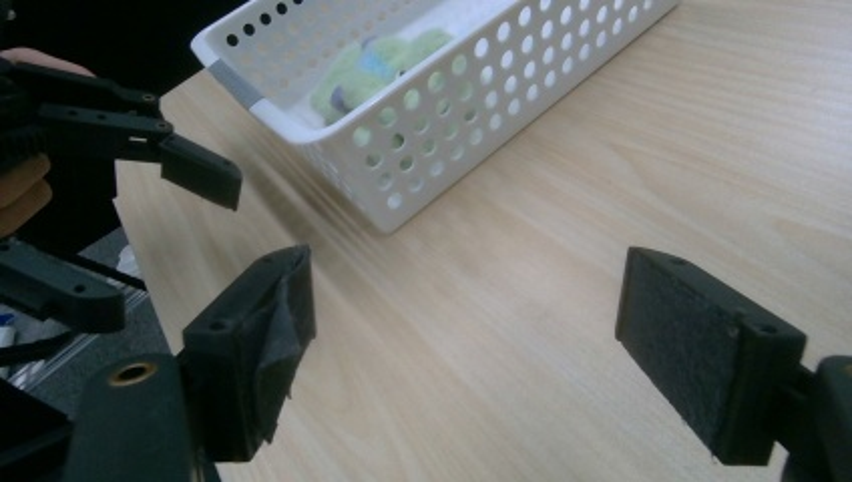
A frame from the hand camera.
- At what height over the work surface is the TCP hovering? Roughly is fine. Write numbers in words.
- nine centimetres
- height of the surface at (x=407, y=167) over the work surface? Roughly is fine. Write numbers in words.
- three centimetres
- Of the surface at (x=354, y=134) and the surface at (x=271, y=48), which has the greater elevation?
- the surface at (x=354, y=134)
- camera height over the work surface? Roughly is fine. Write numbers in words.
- eighteen centimetres
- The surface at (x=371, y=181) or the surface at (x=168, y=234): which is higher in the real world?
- the surface at (x=371, y=181)
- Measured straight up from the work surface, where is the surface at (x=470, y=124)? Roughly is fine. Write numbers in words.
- three centimetres
